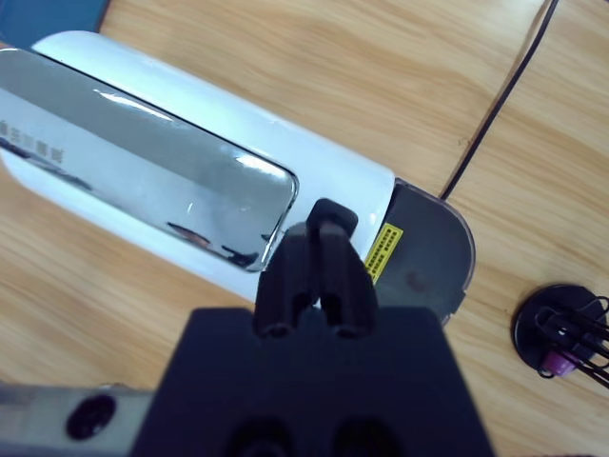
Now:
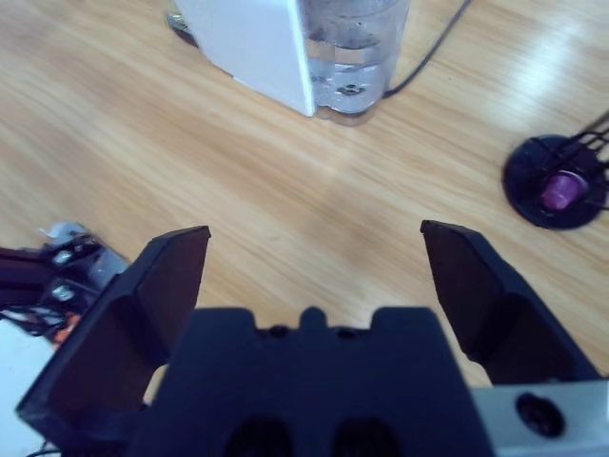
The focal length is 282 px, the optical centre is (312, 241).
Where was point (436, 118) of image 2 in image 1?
hidden
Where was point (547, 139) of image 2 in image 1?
[557, 291]
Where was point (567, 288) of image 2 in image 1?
[551, 413]
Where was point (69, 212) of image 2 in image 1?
[106, 374]
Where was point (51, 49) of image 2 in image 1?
[4, 183]
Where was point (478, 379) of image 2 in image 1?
out of view
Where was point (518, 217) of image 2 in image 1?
[520, 360]
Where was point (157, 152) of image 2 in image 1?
[173, 313]
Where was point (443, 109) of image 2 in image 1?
hidden
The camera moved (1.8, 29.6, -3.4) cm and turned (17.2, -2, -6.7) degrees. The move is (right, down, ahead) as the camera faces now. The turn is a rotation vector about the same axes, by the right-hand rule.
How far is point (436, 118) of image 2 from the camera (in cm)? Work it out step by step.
Match in image 1: hidden, so can't triangulate
Depth ~ 33.9 cm
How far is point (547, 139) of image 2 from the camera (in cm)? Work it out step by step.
Match in image 1: (557, 291)
Lens distortion: small
Corrected for the turn = (557, 291) rotated by (-17.2, 2, 6.7) degrees = (594, 425)
Shift in y = 425 - 139 = 286 px
Pixels from centre = 425 - 241 = 184 px
Depth = (focal length * move down - pixels from centre * move ahead) / shift = (282 * 29.6 - 184 * (-3.4)) / 286 = (8347.2 - (-625.6)) / 286 = 8972.8 / 286 = 31.4 cm
